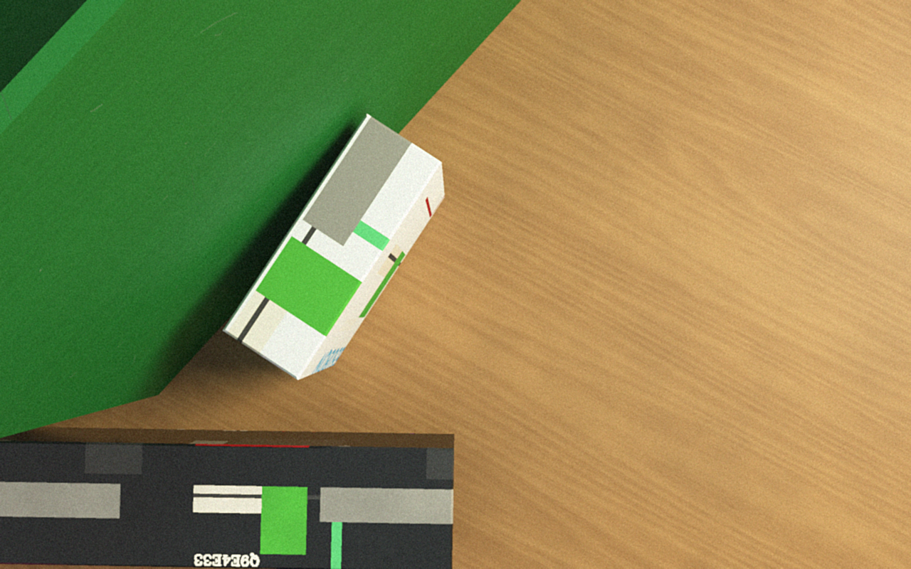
- Where along the depth axis is the box near (x=340, y=252), counting from the camera (mm)? Reply in plain English.
- About 264 mm.
- Okay, the spot at pixel (x=235, y=348) versus the spot at pixel (x=324, y=180): which one's closer to the camera? Reply in plain English.
- It's the spot at pixel (x=324, y=180).
- I'm trying to figure out if the spot at pixel (x=330, y=162) or the spot at pixel (x=610, y=184) is closer to the camera. Which? Reply in plain English.
- The spot at pixel (x=330, y=162) sits closer.
